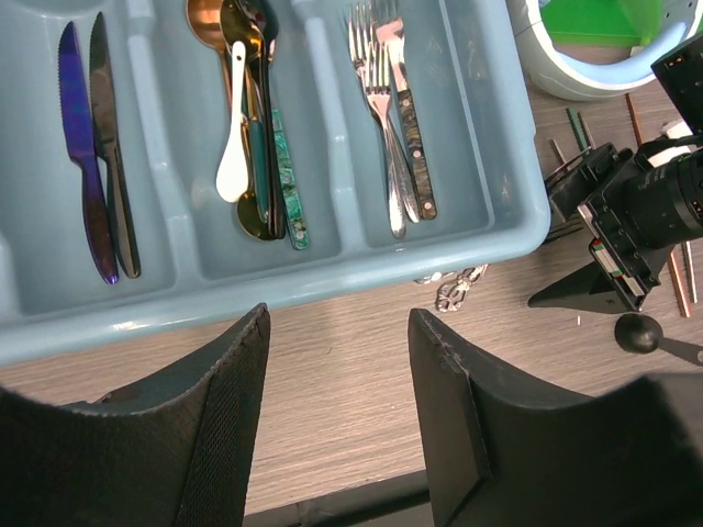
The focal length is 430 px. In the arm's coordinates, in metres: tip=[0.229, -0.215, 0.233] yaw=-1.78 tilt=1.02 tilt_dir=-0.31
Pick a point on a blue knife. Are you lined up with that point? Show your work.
Blue knife: pixel (77, 115)
Where the gripper would land if lowered straight down: (304, 321)
Error right in the image ≈ -0.184 m
Error up in the image ≈ 0.161 m
Image right, in the arm's axes = (cos(yaw), sin(yaw)) = (cos(-1.78), sin(-1.78)) = (-0.208, -0.978)
Image up, in the arm's axes = (-sin(yaw), cos(yaw)) = (0.978, -0.208)
Move = error right × image right + error up × image up = -0.184 × (-0.208, -0.978) + 0.161 × (0.978, -0.208) = (0.196, 0.146) m
Target = tip + move = (0.229, -0.215) + (0.196, 0.146) = (0.425, -0.069) m
Distance to move = √(0.196² + 0.146²) = 0.244 m
Lined up (within 0.02 m)? 0.244 ≥ 0.02, so no
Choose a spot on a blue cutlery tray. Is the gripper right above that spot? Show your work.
Blue cutlery tray: pixel (205, 271)
Where the gripper would land if lowered straight down: (304, 321)
Error right in the image ≈ -0.074 m
Error up in the image ≈ 0.034 m
Image right, in the arm's axes = (cos(yaw), sin(yaw)) = (cos(-1.78), sin(-1.78)) = (-0.208, -0.978)
Image up, in the arm's axes = (-sin(yaw), cos(yaw)) = (0.978, -0.208)
Move = error right × image right + error up × image up = -0.074 × (-0.208, -0.978) + 0.034 × (0.978, -0.208) = (0.049, 0.065) m
Target = tip + move = (0.229, -0.215) + (0.049, 0.065) = (0.278, -0.150) m
Distance to move = √(0.049² + 0.065²) = 0.081 m
Lined up (within 0.02 m)? 0.081 ≥ 0.02, so no
